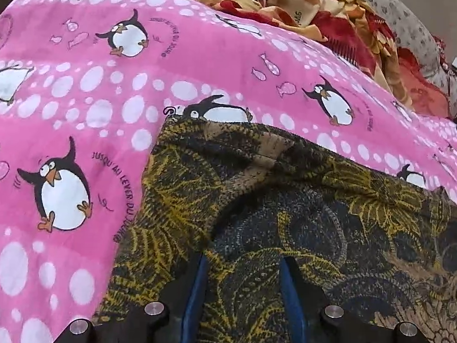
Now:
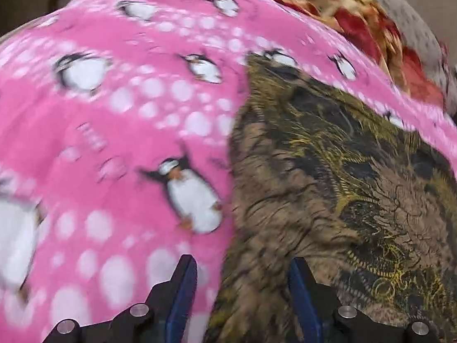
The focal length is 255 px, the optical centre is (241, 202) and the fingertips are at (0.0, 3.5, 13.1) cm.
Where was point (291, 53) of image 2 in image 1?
[238, 101]
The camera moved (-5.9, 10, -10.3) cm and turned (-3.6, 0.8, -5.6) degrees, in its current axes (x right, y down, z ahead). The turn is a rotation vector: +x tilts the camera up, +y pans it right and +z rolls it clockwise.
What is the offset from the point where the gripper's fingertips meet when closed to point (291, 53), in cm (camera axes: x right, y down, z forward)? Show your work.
Same point in image 1: (238, 101)
Lens distortion: too large to triangulate
Depth ≈ 27.2 cm
Right of the camera ≈ 6.1 cm
Down from the camera ≈ -18.3 cm
Offset = (right, down, depth) − fingertips = (6.1, -18.3, 27.2) − (0.0, 3.5, 13.1) = (6.1, -21.8, 14.1) cm
Would closing now pinch that exact spot? no
